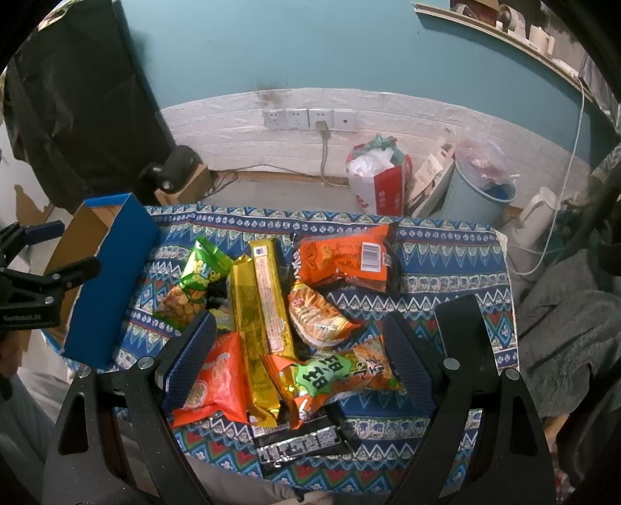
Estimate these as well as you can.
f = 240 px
What's the camera depth reading for point <223, 299>, in cm?
About 31.6 centimetres
Determine the distance from point <212, 68> to point <272, 190>. Answer in cm.
About 56.8 centimetres
Next: point <208, 370> or point <157, 365>, which is closer to the camera?
Point <157, 365>
Tell me how far into the scene point <184, 77> sits, measured from the camera. Answer in cm.
About 65.4 centimetres
Camera-to-point <484, 113> range, in cm?
About 50.2 centimetres
Point <272, 190> is how far from the camera, in cm?
About 98.2 centimetres
Depth estimate for point <212, 68>, please. Answer in cm.
About 62.2 centimetres
Using depth, how far is point <184, 77> from point <484, 113>, in cm?
About 107.3 centimetres
